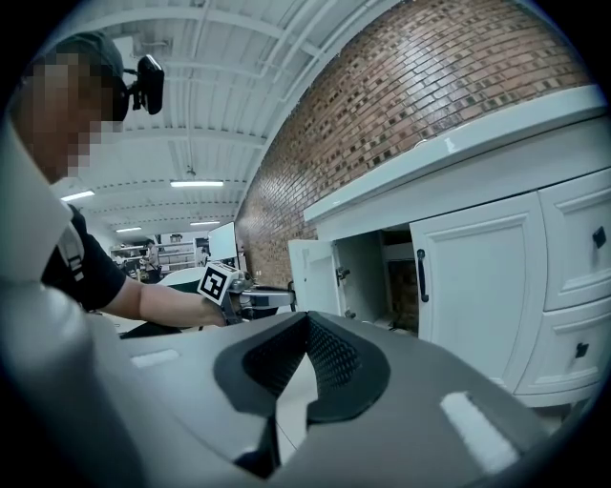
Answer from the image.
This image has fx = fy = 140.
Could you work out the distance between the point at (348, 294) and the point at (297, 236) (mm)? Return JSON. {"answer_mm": 1131}
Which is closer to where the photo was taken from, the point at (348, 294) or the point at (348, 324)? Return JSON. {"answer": "point at (348, 324)"}
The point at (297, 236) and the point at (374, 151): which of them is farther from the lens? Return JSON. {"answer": "point at (297, 236)"}
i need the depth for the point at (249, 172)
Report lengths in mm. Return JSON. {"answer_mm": 3099}
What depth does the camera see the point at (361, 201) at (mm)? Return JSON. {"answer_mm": 395}
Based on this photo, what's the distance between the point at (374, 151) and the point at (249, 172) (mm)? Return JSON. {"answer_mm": 3131}
